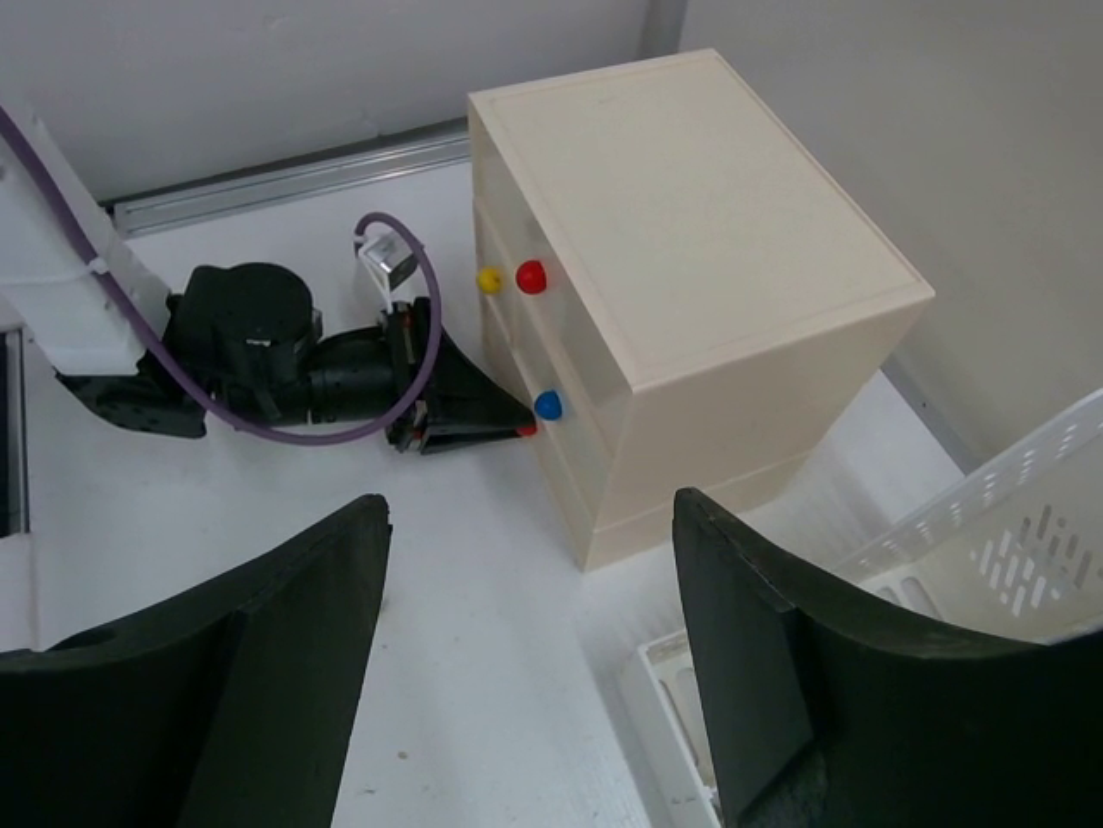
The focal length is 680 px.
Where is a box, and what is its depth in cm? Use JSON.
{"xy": [695, 301], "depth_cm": 32.4}
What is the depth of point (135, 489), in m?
0.512
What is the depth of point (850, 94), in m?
0.590
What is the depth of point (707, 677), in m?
0.118
